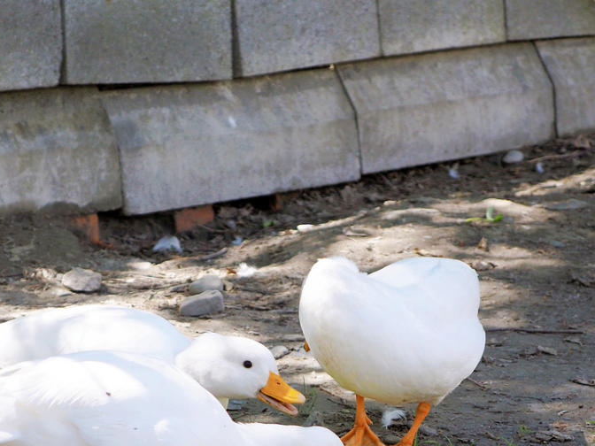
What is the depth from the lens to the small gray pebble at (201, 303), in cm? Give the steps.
Edge pixels: (179, 308), (224, 301)
Actual size across the line of sight: about 25.7 cm
Size in pixels = sqrt((224 - 179)^2 + (308 - 301)^2) = 46 px
Focal length: about 1880 px
Depth = focal length * actual size / size in pixels = 1880 * 25.7 / 46 = 1050.3 cm
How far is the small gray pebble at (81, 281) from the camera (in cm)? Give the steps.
Edge pixels: (61, 276), (102, 285)
Actual size across the line of sight: about 26.0 cm
Size in pixels = sqrt((102 - 61)^2 + (285 - 276)^2) = 42 px
Depth = focal length * actual size / size in pixels = 1880 * 26.0 / 42 = 1163.8 cm
